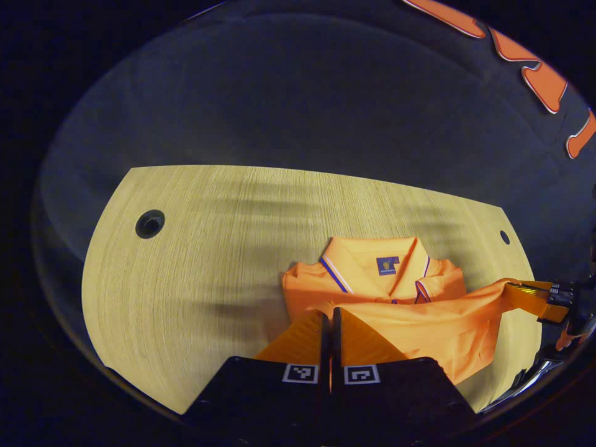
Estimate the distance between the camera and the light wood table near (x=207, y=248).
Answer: 25 centimetres from the camera.
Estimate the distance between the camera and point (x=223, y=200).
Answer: 30 centimetres from the camera.
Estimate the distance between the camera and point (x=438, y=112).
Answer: 19 centimetres from the camera.
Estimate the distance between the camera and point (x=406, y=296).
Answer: 22 centimetres from the camera.
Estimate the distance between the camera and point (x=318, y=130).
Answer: 27 centimetres from the camera.
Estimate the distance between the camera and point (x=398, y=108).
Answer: 21 centimetres from the camera.
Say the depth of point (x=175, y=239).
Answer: Roughly 25 centimetres.
